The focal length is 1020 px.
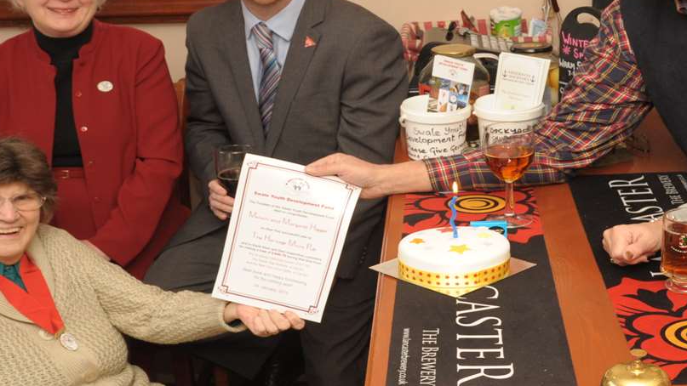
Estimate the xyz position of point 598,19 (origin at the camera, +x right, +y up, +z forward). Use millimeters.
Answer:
(791, 541, 3111)

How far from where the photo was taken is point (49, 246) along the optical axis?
7.72 feet

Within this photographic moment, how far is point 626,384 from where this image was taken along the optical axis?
1.42 metres

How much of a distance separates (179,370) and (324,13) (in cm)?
110

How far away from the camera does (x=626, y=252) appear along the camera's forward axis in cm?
188

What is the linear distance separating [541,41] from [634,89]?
0.62 m

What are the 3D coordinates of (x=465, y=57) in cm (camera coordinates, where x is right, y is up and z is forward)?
(33, 36, 270)

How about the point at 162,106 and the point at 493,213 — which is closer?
the point at 493,213

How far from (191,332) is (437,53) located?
3.33 feet

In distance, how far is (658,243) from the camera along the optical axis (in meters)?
1.91

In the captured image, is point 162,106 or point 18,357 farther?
point 162,106

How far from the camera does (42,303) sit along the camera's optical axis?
89.6 inches

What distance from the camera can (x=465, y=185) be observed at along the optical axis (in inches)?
91.4

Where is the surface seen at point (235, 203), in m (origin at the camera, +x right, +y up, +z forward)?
(-0.21, -0.02, 2.01)

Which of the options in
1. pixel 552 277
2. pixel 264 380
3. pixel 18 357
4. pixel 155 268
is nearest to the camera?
pixel 552 277

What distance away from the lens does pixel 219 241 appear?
288cm

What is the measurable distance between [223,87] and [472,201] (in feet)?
2.95

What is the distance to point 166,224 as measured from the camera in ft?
10.1

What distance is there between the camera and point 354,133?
9.00ft

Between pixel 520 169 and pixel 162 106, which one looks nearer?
pixel 520 169

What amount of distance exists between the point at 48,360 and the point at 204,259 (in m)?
0.69

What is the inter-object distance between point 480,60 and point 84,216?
1.22 m

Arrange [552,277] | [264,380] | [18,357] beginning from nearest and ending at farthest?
[552,277] → [18,357] → [264,380]
